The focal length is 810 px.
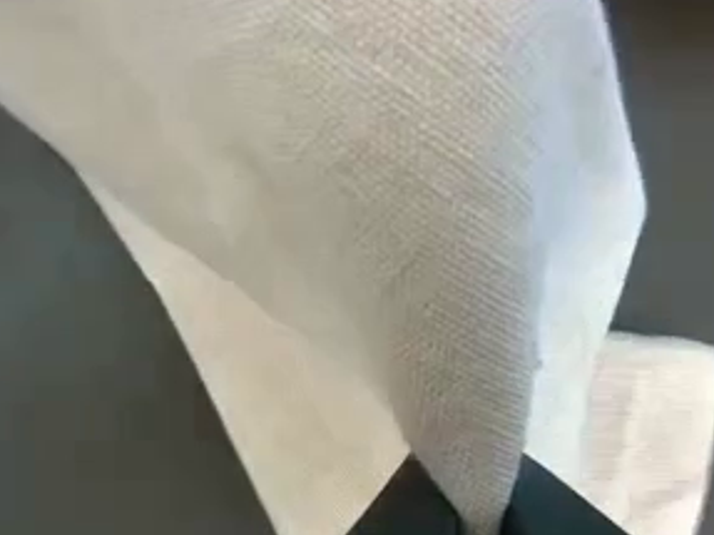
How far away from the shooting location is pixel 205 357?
0.148 metres

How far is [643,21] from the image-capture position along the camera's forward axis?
0.169 m

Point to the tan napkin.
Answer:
(379, 210)

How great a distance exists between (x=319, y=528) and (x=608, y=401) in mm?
65

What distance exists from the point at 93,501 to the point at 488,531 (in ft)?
0.307

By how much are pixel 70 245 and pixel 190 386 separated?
3.4 cm

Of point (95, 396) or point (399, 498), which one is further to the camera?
point (95, 396)

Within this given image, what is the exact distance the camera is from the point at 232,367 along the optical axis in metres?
0.146

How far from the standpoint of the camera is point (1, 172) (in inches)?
5.70

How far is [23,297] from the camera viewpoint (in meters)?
0.145

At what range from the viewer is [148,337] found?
5.91 inches

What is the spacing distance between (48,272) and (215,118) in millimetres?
49

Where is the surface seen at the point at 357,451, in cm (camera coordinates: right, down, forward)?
(0.0, 3.2, 14.0)

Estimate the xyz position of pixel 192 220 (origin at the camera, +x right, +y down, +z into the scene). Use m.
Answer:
(-0.028, -0.008, 0.137)

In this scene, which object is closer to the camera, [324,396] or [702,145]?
[324,396]

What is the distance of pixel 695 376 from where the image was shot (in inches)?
6.71

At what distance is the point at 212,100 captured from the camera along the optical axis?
11.9cm

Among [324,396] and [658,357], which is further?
[658,357]
